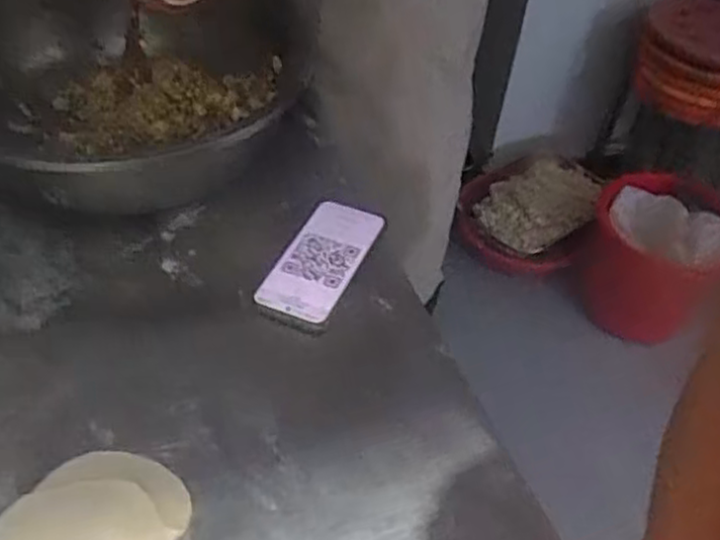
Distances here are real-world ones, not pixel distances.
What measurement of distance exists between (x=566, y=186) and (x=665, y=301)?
0.370 metres

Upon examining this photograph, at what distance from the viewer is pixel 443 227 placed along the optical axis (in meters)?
1.129

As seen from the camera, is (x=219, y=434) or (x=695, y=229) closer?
(x=219, y=434)

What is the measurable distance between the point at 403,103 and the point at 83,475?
1.944 feet

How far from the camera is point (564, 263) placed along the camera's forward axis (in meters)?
1.697

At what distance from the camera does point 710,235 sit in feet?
4.915

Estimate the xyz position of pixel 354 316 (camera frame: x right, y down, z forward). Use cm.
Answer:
(-0.5, 4.3, 66.3)

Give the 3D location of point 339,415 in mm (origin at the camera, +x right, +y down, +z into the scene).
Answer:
(-17, 120, 600)

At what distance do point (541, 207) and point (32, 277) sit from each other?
134.9cm

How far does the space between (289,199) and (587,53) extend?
1409 mm

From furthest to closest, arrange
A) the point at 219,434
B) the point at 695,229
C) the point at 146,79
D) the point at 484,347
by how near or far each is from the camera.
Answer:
the point at 484,347
the point at 695,229
the point at 146,79
the point at 219,434

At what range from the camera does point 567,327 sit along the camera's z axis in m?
1.707

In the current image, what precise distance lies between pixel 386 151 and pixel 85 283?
1.367 ft

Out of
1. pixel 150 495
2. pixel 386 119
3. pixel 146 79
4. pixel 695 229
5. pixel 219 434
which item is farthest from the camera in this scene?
pixel 695 229

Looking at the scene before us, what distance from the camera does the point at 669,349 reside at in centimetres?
172.0

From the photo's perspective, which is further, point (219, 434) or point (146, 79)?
point (146, 79)

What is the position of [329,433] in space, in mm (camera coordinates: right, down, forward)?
(-24, 131, 585)

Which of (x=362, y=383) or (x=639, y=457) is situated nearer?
(x=362, y=383)

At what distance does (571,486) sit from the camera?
1.626 metres

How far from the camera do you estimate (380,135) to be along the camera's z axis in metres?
0.911

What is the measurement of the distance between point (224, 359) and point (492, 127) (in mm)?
1392

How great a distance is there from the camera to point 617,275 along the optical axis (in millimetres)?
1732

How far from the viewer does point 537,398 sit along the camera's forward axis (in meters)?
1.689
